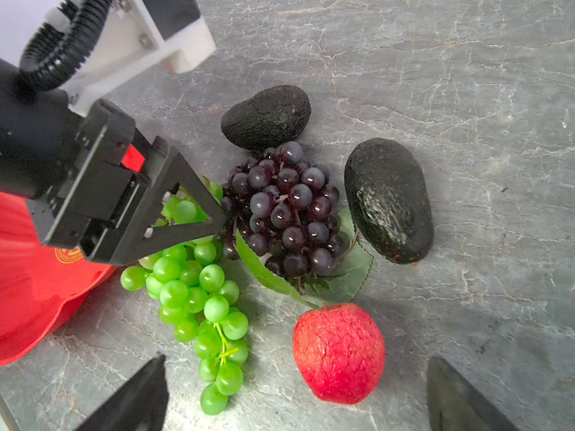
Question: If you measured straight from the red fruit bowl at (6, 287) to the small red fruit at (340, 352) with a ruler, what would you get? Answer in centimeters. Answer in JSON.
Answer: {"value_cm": 36.6}

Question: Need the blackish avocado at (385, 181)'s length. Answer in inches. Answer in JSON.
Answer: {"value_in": 3.4}

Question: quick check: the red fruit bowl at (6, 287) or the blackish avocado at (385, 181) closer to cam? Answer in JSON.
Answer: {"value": "blackish avocado"}

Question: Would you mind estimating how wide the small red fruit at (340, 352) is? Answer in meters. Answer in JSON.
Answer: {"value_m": 0.053}

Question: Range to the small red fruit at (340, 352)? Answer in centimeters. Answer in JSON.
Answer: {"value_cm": 16.9}

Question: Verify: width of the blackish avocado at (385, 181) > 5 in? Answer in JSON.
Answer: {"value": false}

